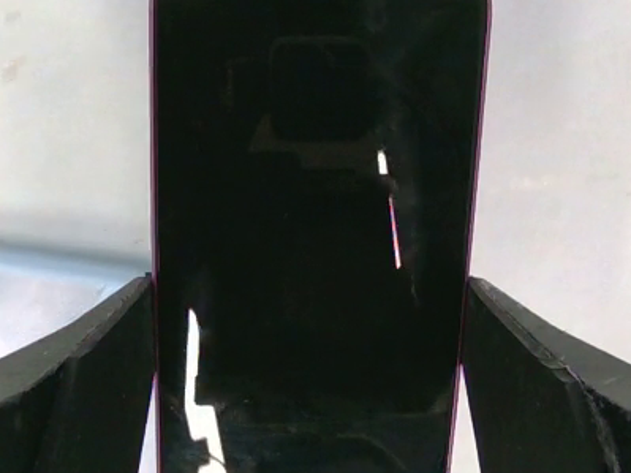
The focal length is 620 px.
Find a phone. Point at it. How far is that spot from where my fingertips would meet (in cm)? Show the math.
Where the fingertips would meet: pixel (312, 292), depth ≈ 14.9 cm
Phone: pixel (318, 75), depth ≈ 13.1 cm
Forward = object depth − fingertip depth = 13.1 − 14.9 = -1.8 cm
Right of the fingertips ≈ 0.2 cm
Down from the fingertips ≈ -4.8 cm
Straight-line distance = √(forward² + right² + down²) = √((-1.8)² + 0.2² + (-4.8)²) = 5.1 cm
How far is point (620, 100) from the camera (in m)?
0.162
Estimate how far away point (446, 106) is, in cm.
13.2
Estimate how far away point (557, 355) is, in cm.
9.6
